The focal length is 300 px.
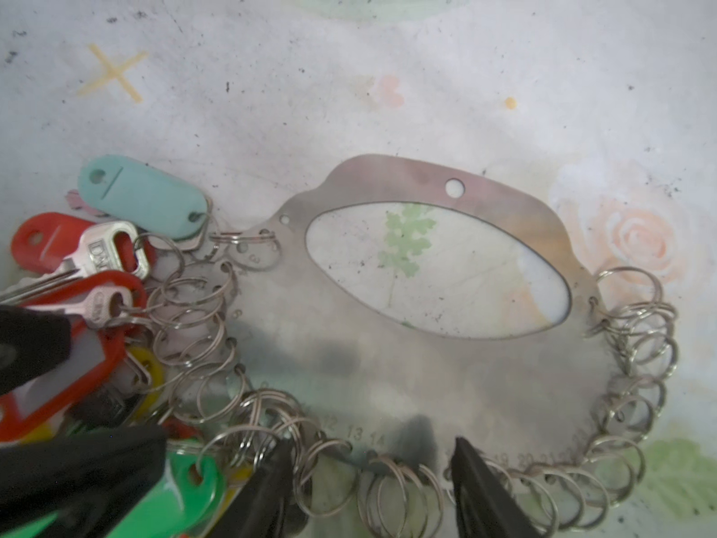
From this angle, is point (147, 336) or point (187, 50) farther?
point (187, 50)

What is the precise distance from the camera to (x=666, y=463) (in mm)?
113

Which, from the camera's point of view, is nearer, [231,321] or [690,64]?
[231,321]

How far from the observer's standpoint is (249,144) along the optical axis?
13.3 centimetres

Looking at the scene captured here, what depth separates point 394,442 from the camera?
10.9 centimetres

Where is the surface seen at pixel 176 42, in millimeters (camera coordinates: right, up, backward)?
(-80, 93, -142)

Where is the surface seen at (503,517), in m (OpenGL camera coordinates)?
(0.029, -0.047, -0.057)

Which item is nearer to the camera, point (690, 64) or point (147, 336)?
point (147, 336)

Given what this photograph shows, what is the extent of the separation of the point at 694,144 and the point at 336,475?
0.226m

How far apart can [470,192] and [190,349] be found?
12.9 centimetres

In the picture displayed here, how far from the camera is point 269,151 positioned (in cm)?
13.3

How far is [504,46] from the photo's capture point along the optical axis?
0.155 m

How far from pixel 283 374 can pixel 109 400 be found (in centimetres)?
5.5

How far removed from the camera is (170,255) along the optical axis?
12.1 cm

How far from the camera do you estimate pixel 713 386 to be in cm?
12.1

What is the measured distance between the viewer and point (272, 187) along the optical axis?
130mm

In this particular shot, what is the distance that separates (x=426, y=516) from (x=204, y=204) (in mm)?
139
